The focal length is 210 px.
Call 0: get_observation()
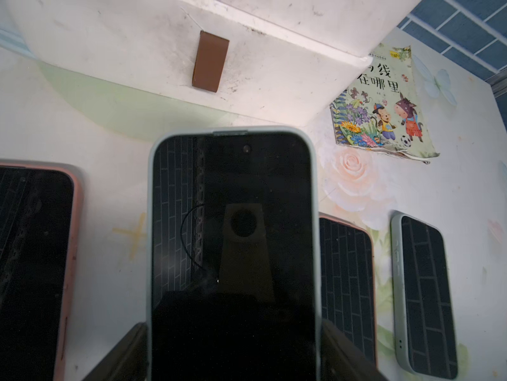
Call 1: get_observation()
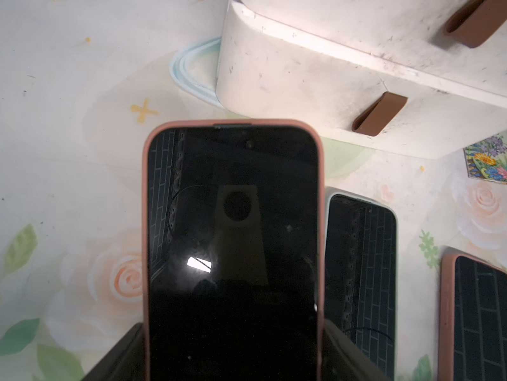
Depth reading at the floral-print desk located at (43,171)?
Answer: 14.6 cm
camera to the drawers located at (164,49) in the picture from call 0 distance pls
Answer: 15.2 cm
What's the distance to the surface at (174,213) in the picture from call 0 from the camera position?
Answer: 8.7 cm
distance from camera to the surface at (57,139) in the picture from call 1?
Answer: 15.6 cm
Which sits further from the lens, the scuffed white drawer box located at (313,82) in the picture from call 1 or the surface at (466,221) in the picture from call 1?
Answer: the surface at (466,221) in the picture from call 1
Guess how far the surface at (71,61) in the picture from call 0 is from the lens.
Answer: 15.2 cm
